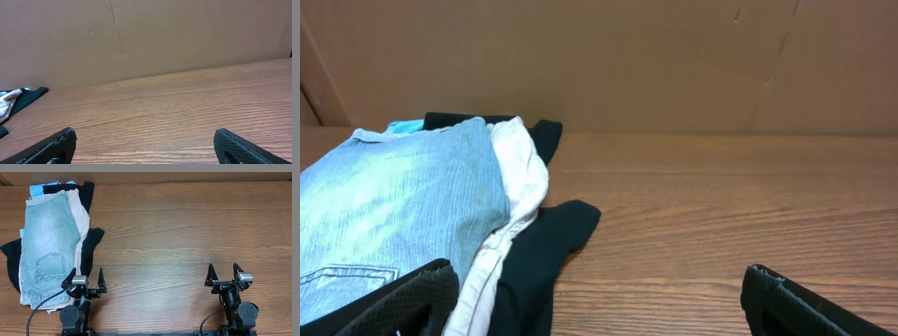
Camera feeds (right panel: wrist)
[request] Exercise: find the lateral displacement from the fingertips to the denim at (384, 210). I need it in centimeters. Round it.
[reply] Roughly 20 cm left for the denim at (384, 210).
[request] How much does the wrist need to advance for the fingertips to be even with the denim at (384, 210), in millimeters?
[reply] About 156 mm.
